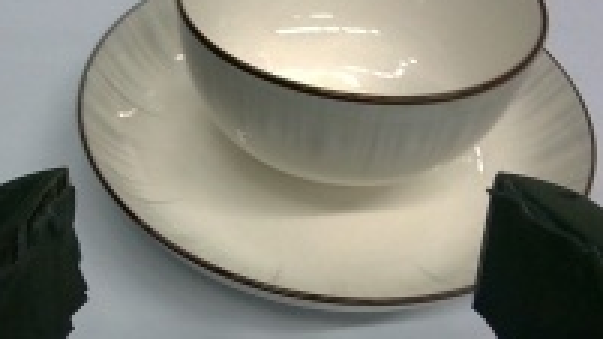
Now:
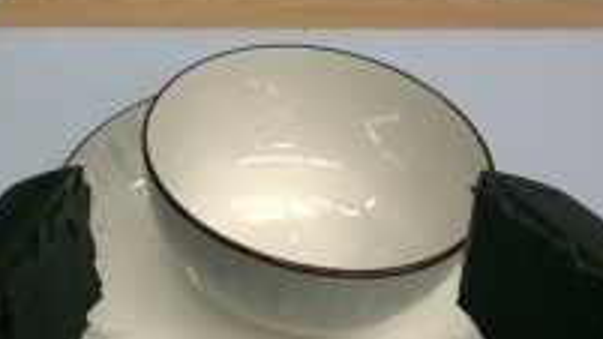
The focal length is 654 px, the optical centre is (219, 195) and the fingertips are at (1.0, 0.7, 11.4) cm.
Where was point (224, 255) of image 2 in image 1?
[263, 92]
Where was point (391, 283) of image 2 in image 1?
[439, 111]
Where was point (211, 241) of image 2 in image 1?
[250, 77]
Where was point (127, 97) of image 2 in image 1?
out of view
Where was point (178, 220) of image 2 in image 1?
[216, 64]
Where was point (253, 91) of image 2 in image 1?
out of view
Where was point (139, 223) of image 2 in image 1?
[177, 97]
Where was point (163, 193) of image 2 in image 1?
[199, 39]
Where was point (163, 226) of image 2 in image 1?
[202, 82]
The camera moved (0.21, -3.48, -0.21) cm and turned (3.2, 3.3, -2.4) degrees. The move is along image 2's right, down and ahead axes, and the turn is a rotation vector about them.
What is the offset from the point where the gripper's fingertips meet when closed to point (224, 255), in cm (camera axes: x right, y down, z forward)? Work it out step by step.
In image 1: (263, 92)
Lens distortion: small
Without the rotation = (263, 92) rotated by (-3.2, -3.3, 2.4) degrees = (229, 130)
Parallax in y = 130 − 255 = -125 px
Pixels from centre = 130 − 195 = -65 px
Depth = (focal length × move down − pixels from centre × move ahead) / parallax = (654 × (-3.48) − (-65) × (-0.21)) / (-125) = (-2275.92 − 13.65) / (-125) = -2289.57 / (-125) = 18.3 cm
Right of the camera = (x − centre x) × depth / focal length = (224 − 219) × 18.3 / 654 = 0.1 cm
Down from the camera = (y − centre y) × depth / focal length = (255 − 195) × 18.3 / 654 = 1.7 cm
Offset = (right, down, depth) − fingertips = (0.1, 1.7, 18.3) − (1.0, 0.7, 11.4) = (-0.9, 1.0, 6.9) cm
Between the fingers? no
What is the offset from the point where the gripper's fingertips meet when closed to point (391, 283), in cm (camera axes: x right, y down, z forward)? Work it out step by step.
In image 1: (439, 111)
Lens distortion: small
Without the rotation = (439, 111) rotated by (-3.2, -3.3, 2.4) degrees = (399, 157)
Parallax in y = 157 − 283 = -126 px
Pixels from centre = 157 − 195 = -38 px
Depth = (focal length × move down − pixels from centre × move ahead) / parallax = (654 × (-3.48) − (-38) × (-0.21)) / (-126) = (-2275.92 − 7.98) / (-126) = -2283.9 / (-126) = 18.1 cm
Right of the camera = (x − centre x) × depth / focal length = (391 − 219) × 18.1 / 654 = 4.8 cm
Down from the camera = (y − centre y) × depth / focal length = (283 − 195) × 18.1 / 654 = 2.4 cm
Offset = (right, down, depth) − fingertips = (4.8, 2.4, 18.1) − (1.0, 0.7, 11.4) = (3.8, 1.7, 6.7) cm
Between the fingers? no
